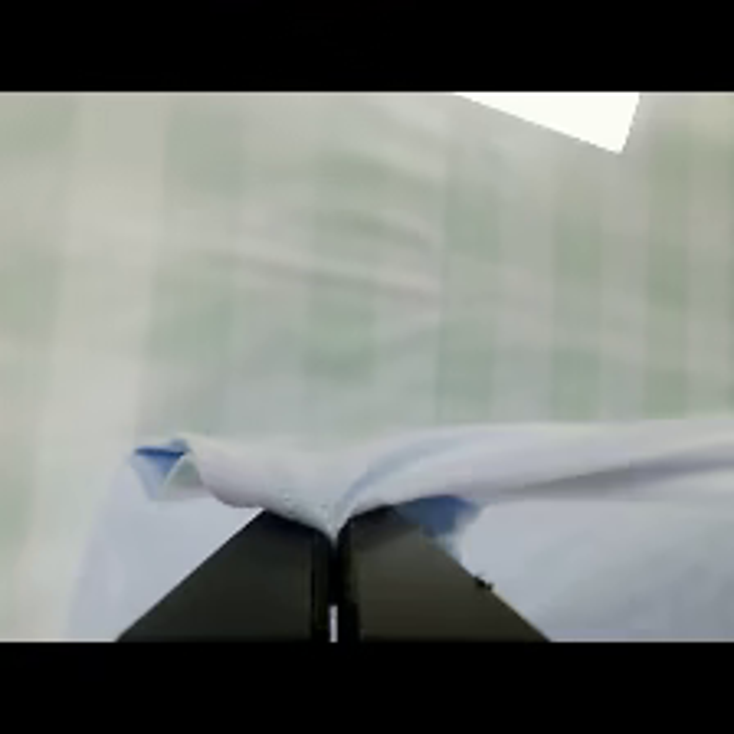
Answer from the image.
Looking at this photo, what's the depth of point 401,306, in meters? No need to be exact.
0.41 m
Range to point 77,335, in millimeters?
336 mm
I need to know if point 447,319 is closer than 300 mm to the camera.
no
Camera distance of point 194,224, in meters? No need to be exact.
0.36 m
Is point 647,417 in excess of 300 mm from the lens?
yes
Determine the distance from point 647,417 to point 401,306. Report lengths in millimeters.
177 mm
